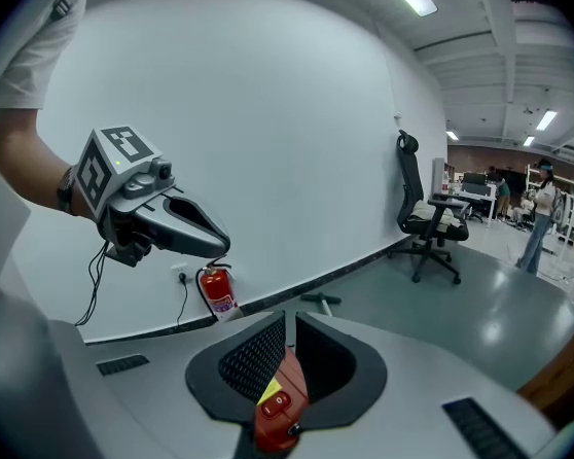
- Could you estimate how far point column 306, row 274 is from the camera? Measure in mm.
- 1020 mm.
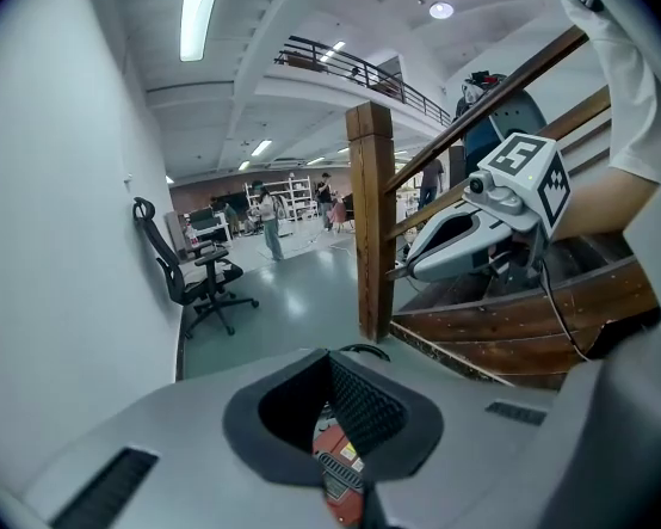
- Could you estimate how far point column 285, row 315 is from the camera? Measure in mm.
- 1478 mm.
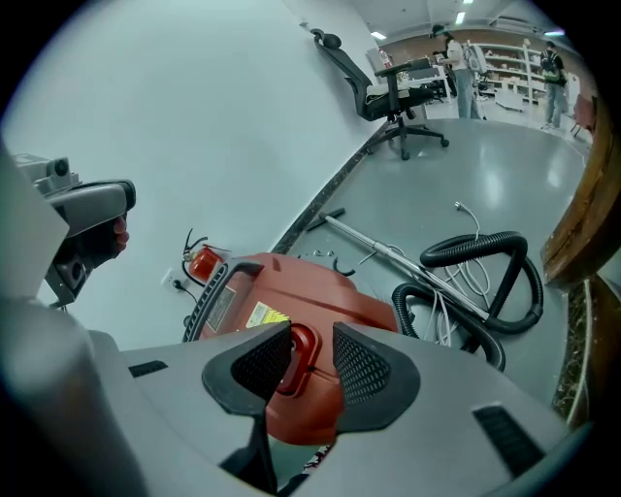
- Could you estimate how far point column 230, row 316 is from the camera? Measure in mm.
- 158 mm.
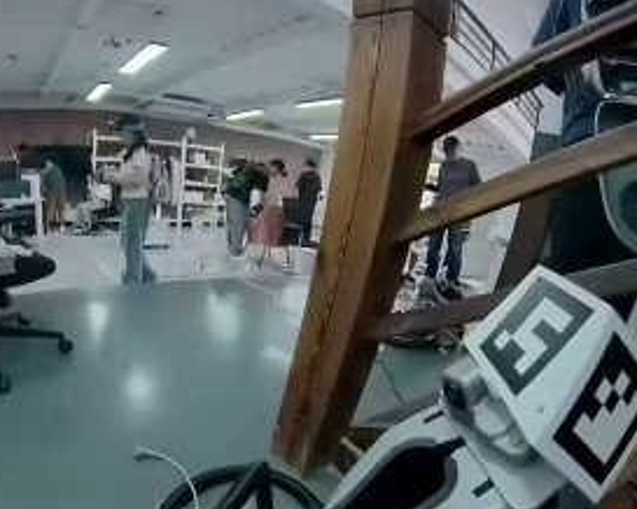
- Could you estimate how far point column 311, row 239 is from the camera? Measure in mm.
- 5119 mm.
